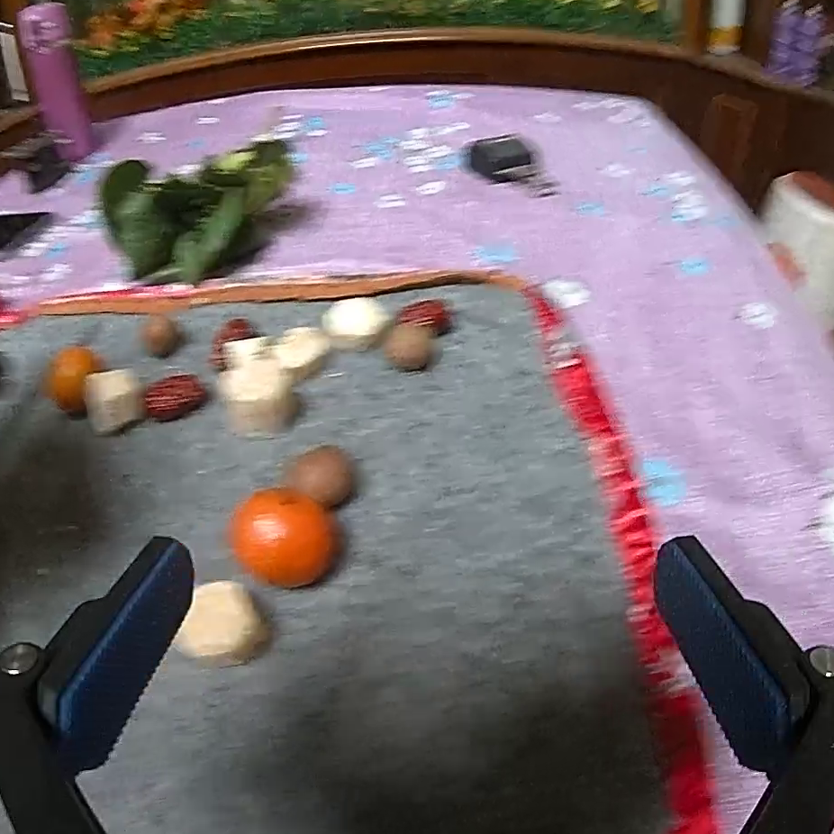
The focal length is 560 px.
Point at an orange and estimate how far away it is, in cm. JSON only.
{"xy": [284, 535], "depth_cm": 16.6}
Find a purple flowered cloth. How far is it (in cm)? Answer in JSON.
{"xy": [749, 430], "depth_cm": 21.8}
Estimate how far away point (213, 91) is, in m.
1.156
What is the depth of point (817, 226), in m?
0.920
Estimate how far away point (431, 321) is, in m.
0.258
